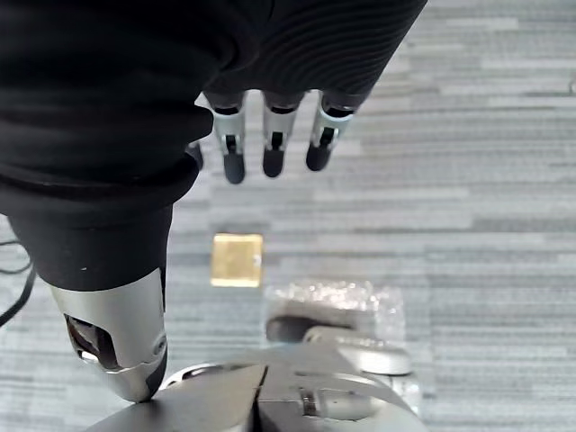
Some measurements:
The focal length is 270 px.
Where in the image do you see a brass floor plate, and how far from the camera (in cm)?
x=237, y=260, 61.6cm

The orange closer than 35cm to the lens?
I don't see an orange.

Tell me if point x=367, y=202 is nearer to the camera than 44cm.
nope

